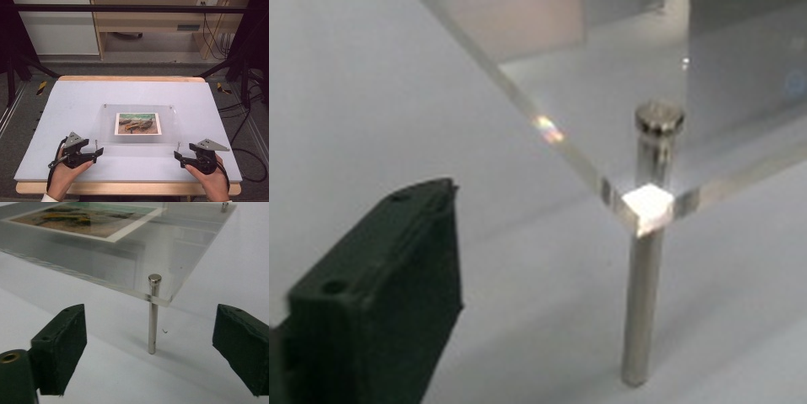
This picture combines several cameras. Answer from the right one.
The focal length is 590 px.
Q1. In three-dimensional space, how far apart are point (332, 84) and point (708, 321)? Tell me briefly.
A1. Taking depth into account, point (332, 84) and point (708, 321) are 12.7cm apart.

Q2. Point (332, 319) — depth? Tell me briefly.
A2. By my estimate, point (332, 319) is 6.6cm from the camera.

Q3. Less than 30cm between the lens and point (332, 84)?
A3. yes

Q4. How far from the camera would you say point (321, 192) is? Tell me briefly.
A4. The z-distance from the camera to point (321, 192) is 15.7cm.

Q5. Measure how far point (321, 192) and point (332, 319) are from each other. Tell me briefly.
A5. Straight-line distance, point (321, 192) to point (332, 319): 9.8cm.

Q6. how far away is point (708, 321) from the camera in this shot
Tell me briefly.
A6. The scene depth at point (708, 321) is 14.3cm.

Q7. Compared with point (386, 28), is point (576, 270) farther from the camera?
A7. no

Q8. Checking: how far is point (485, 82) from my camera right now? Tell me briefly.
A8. In this image, the depth of point (485, 82) is roughly 18.4cm.

